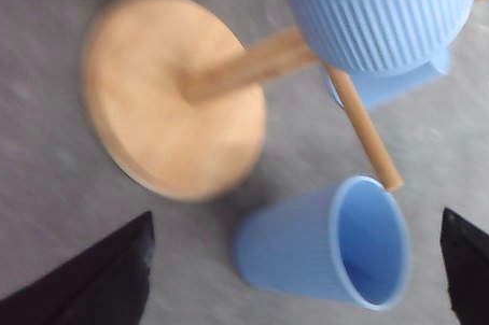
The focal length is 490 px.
To grasp the cup at (333, 243), the gripper must open about 7.4 cm.
Measured along its longest side, the cup at (333, 243) is about 12.7 cm.
The depth of the cup at (333, 243) is 29.1 cm.
